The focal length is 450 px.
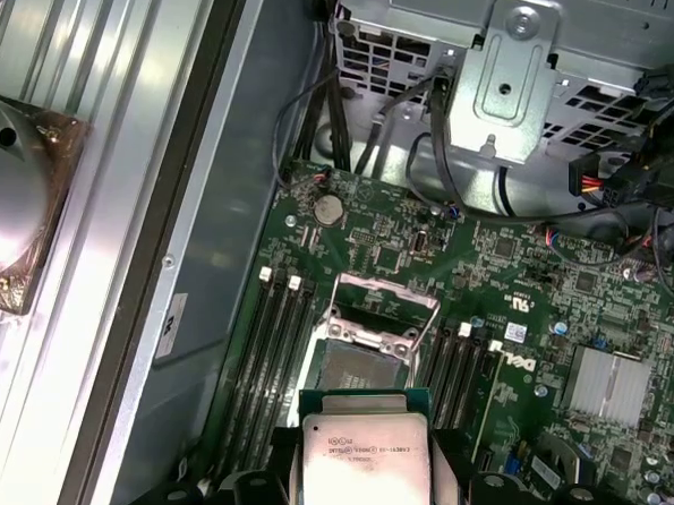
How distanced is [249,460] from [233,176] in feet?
0.642

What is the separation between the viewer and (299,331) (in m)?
0.304

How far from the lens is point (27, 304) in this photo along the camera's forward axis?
34.2 cm

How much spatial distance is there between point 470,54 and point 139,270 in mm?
193

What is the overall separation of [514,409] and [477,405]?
31 mm

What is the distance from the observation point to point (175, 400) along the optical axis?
9.73 inches

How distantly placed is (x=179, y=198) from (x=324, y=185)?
0.524 feet

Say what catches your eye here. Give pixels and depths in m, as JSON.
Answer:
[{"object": "cpu cover", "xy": [384, 301], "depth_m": 0.309}]

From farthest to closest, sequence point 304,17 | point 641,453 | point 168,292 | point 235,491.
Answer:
point 641,453 > point 304,17 > point 168,292 > point 235,491

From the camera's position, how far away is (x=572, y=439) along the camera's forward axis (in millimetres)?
296

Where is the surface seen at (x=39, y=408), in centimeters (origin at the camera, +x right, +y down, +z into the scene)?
(-23.2, 12.1, 34.1)

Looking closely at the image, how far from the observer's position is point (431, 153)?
0.328 metres

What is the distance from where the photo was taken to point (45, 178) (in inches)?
13.15

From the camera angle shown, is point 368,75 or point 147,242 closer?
point 147,242

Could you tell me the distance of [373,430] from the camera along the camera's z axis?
5.76 inches

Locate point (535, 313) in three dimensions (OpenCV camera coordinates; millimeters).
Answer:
(134, 41, 304)

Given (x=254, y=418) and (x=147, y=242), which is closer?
(x=147, y=242)

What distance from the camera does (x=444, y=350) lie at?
0.301m
